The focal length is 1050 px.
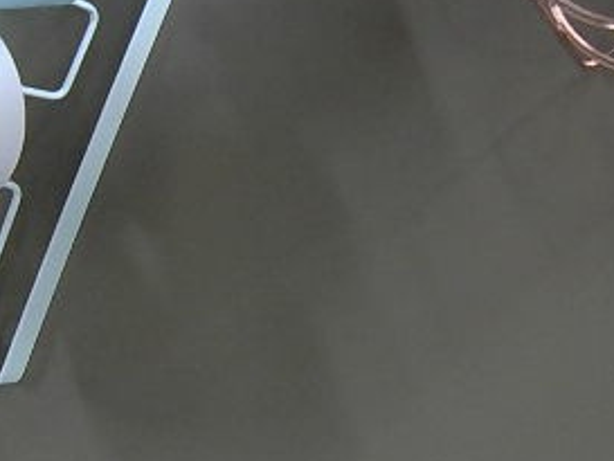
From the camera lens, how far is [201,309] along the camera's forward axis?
465mm

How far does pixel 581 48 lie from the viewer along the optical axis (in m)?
0.380

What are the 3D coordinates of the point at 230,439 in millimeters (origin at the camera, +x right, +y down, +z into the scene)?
(-32, 89, 454)

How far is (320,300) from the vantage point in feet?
1.454

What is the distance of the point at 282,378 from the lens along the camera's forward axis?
1.467 ft

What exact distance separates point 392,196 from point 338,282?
0.042m

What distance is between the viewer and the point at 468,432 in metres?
0.413

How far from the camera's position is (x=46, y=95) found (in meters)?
0.484

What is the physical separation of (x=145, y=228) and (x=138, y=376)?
2.57 inches

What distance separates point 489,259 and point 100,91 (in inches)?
7.66

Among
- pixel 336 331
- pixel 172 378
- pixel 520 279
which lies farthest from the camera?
pixel 172 378

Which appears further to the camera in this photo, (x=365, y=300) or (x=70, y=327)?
(x=70, y=327)

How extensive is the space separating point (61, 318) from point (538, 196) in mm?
223

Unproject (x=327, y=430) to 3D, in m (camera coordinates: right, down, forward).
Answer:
(0.009, 0.083, 0.437)

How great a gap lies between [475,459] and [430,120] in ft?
0.457

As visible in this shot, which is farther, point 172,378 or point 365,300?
point 172,378

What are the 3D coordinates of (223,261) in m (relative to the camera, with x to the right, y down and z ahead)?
(-0.035, 0.014, 0.463)

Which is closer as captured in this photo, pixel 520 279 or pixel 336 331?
pixel 520 279

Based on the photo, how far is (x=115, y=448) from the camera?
476 mm

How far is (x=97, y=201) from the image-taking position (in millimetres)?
490

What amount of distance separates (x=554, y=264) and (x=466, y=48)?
9.6 cm

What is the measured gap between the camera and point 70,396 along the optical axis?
487mm

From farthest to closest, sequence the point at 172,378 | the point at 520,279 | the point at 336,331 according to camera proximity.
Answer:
the point at 172,378 → the point at 336,331 → the point at 520,279
